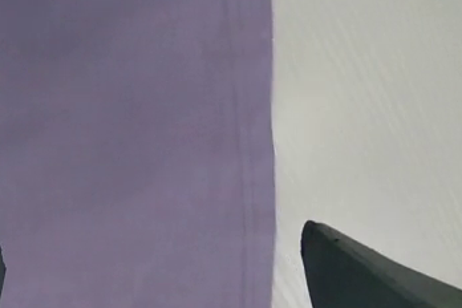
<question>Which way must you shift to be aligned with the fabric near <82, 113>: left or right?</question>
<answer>Left.</answer>
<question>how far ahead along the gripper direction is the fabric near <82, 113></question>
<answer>11.8 centimetres.</answer>
